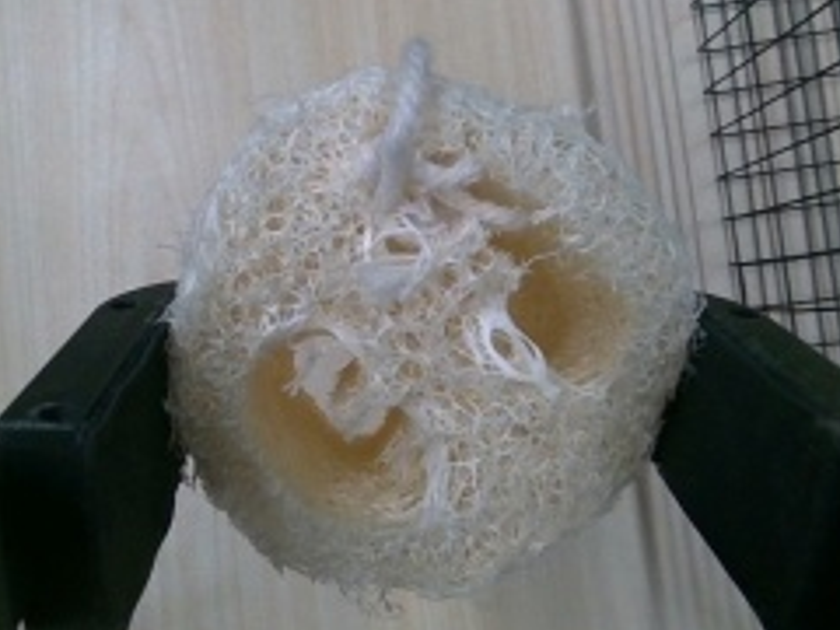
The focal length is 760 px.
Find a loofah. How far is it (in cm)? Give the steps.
Position in the image: (435, 306)
Edge pixels: (319, 575), (520, 109)
Apparent size = sqrt((520 - 319)^2 + (575 - 109)^2) = 508 px
Actual size ≈ 5.0 cm
Depth = focal length * actual size / apparent size = 760 * 5.0 / 508 = 7.5 cm
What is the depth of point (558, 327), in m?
0.073
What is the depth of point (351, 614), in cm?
23.1
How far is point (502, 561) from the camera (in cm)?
7.5
